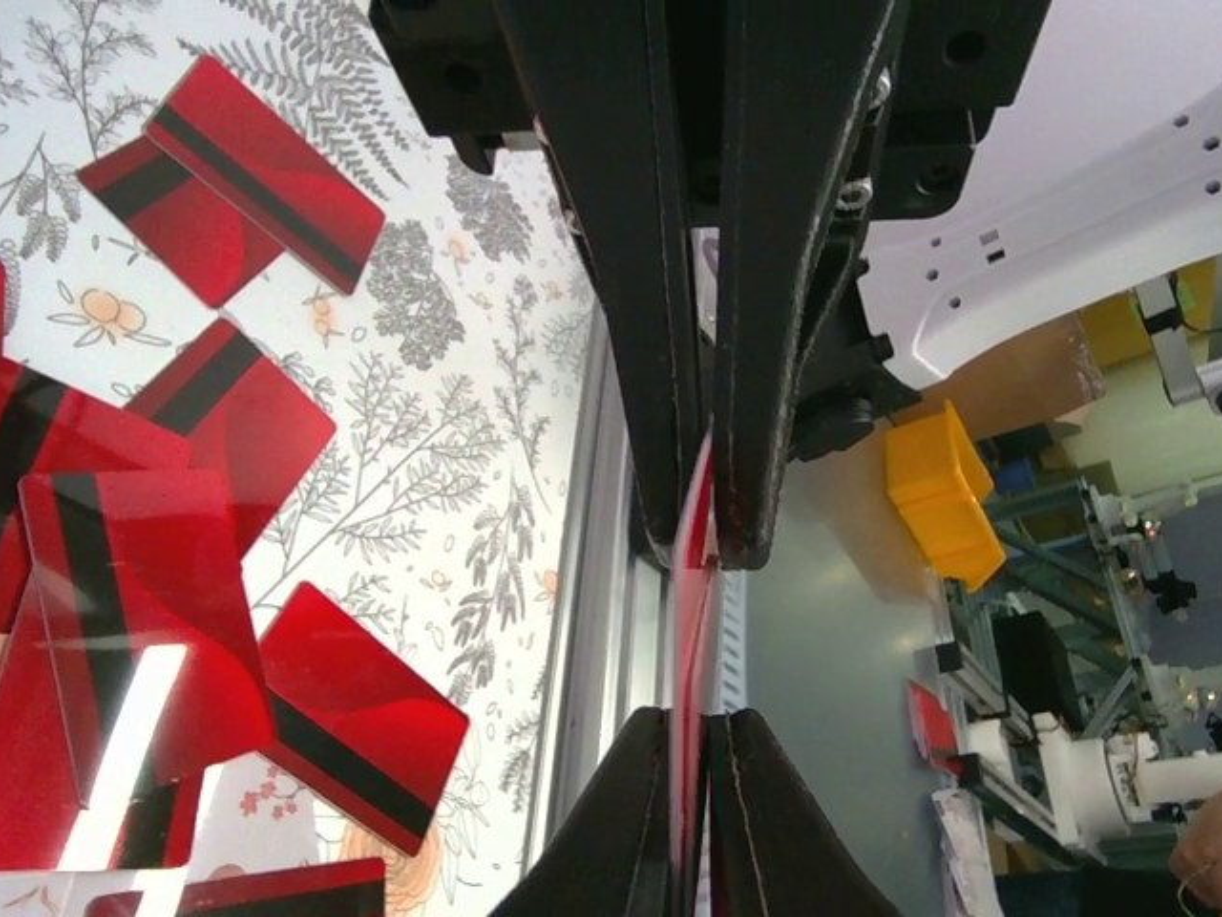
If you swept your eyes up from the bottom edge of the picture, which of the red vip card seen at (369,726) or the red credit card seen at (224,134) would you come to first?
The red vip card
Say someone nudges the red credit card seen at (224,134) straight away from the middle of the picture. Would it slide right or left?
Left
